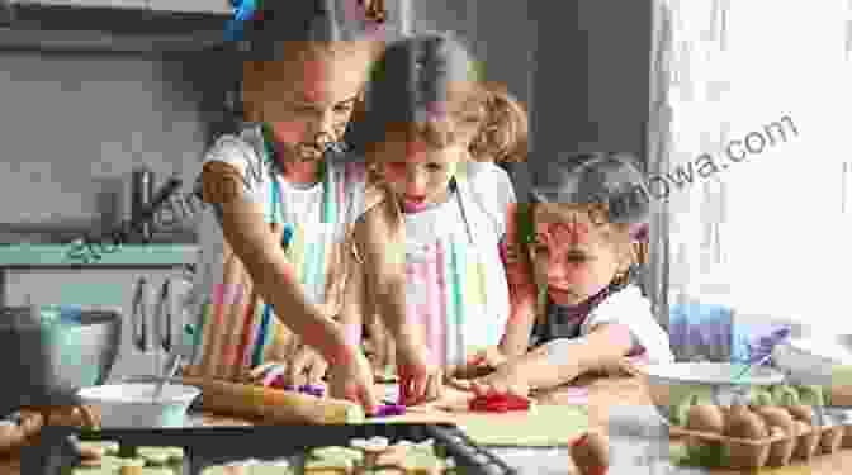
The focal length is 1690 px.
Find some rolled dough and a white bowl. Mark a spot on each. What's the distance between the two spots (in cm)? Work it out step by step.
Rolled dough: at (506, 423), depth ≈ 216.7 cm
White bowl: at (703, 383), depth ≈ 210.8 cm
Difference in the image plane ≈ 24.9 cm
Depth difference = 216.7 − 210.8 = 5.9 cm
Distance = √(difference in the image plane² + depth difference²) = √(24.9² + 5.9²) = 25.6 cm
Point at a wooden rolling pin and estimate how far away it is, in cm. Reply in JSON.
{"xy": [273, 404], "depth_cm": 216.3}
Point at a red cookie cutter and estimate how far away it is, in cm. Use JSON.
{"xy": [498, 403], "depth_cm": 225.4}
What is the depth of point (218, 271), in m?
2.808
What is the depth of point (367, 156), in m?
2.734
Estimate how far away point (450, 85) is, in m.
2.644
